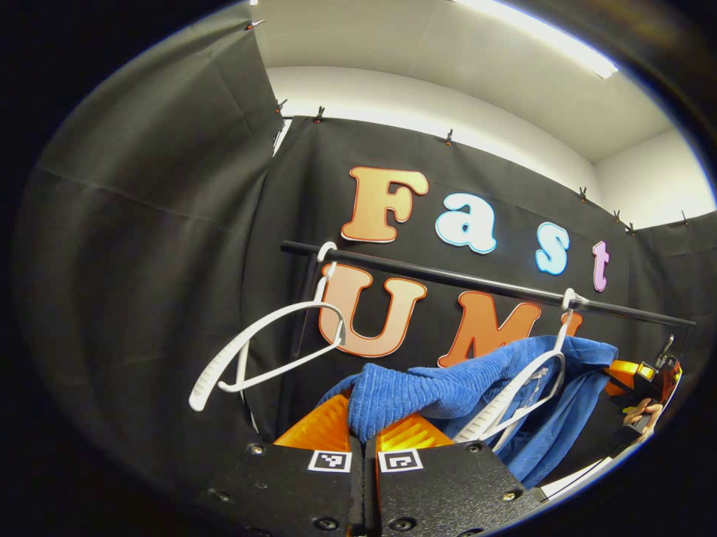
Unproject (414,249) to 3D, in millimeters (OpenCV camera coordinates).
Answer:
(187, -72, 773)

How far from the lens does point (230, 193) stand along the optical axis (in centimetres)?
66.4

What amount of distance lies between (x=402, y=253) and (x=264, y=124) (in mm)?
790

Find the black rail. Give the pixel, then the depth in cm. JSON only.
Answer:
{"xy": [487, 283], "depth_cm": 26.3}

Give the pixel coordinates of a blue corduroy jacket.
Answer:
[456, 388]

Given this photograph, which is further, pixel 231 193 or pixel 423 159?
pixel 423 159

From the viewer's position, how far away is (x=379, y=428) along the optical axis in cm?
8.6

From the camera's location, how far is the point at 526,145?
3.803 ft

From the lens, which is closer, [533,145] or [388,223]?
[388,223]

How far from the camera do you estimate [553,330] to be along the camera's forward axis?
26.82 inches

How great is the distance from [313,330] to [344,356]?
14.7cm

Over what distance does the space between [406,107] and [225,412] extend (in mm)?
1862

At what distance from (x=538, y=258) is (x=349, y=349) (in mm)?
800

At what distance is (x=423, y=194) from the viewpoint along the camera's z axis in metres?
0.805

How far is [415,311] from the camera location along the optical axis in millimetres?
732

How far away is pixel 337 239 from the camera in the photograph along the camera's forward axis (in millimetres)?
799

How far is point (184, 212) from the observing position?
1.601 feet

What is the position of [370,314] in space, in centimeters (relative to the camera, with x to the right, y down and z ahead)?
(3.9, 16.7, 75.0)

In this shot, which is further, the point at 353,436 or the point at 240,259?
the point at 240,259
